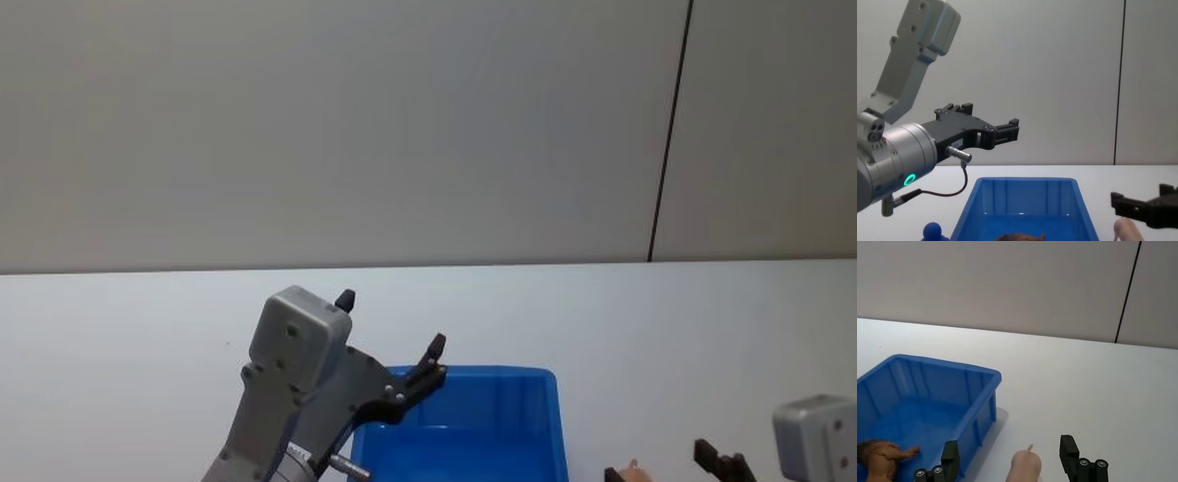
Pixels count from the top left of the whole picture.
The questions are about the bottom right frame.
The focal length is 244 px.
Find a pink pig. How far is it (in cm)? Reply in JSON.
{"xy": [1022, 474], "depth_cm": 22.1}
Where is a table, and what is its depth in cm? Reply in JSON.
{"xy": [1102, 389], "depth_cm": 39.7}
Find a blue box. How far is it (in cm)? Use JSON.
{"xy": [984, 378], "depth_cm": 32.6}
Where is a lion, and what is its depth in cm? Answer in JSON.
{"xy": [883, 469], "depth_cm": 24.9}
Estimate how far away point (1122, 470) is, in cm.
27.8
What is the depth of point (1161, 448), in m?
0.300
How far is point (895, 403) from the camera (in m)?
0.376
